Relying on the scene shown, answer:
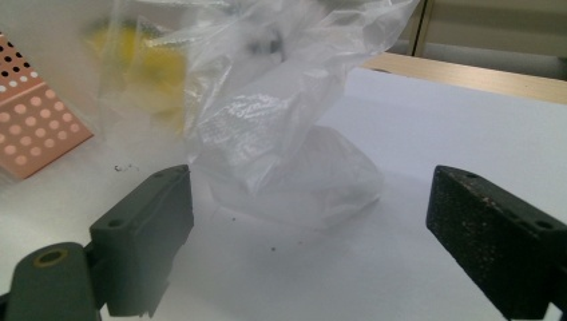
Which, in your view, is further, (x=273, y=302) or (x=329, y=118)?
(x=329, y=118)

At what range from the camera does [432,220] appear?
0.093 meters

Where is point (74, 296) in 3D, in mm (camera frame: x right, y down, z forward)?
(-37, 24, 51)

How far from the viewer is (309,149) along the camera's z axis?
11.63 inches

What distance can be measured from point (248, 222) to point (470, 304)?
0.172 m

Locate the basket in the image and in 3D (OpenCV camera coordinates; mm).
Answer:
[34,121], at (-257, -40, 298)

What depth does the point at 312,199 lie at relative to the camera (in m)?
0.258

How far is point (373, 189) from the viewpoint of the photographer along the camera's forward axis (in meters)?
0.266

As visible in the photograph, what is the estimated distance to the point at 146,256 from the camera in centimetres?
7.0

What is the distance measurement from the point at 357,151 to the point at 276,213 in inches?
4.30

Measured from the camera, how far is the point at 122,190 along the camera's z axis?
0.293 metres

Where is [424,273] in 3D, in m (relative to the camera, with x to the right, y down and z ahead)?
(0.103, 0.083, 0.211)

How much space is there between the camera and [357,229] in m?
0.240

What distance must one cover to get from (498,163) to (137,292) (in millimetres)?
315

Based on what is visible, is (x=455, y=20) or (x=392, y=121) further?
(x=455, y=20)

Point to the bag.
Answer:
[268,121]

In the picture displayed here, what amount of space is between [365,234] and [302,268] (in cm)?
5.9

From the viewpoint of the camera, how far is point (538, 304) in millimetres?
62

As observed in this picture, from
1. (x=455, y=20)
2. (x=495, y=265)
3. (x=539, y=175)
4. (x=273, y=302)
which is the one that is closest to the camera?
(x=495, y=265)
